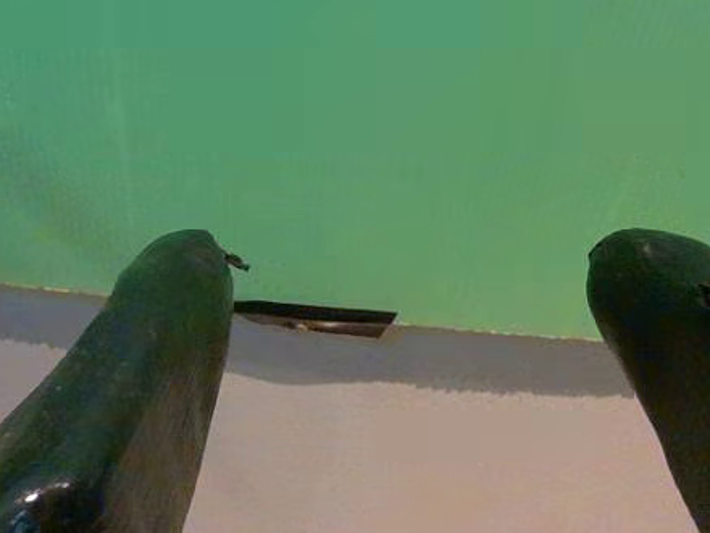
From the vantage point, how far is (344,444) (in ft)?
0.991

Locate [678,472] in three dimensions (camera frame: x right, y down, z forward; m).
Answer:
(0.040, 0.026, 0.082)

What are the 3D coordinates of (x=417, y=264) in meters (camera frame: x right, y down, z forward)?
(0.021, -0.001, 0.223)

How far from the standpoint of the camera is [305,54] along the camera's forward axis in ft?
0.592

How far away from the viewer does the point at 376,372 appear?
0.273 meters

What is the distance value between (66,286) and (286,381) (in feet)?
0.309

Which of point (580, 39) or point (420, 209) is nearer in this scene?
point (580, 39)

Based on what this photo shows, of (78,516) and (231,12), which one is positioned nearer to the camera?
(78,516)

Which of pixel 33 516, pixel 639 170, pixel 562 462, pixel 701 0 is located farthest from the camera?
pixel 562 462

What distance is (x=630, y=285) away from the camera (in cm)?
8.8

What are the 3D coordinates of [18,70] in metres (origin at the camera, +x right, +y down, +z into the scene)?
(-0.095, -0.055, 0.184)

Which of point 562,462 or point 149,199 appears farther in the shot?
point 562,462

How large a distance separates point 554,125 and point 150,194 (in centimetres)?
12.7

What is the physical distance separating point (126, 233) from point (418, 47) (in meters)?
0.112

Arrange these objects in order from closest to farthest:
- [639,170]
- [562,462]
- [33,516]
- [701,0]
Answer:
1. [33,516]
2. [701,0]
3. [639,170]
4. [562,462]

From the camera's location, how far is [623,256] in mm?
90

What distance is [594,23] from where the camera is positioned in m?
0.174

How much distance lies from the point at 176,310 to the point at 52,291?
18.8cm

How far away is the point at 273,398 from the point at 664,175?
176mm

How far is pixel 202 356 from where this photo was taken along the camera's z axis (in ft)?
0.271

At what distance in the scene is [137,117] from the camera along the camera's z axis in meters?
0.192

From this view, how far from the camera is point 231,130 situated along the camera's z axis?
0.638 feet

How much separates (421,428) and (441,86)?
0.165m
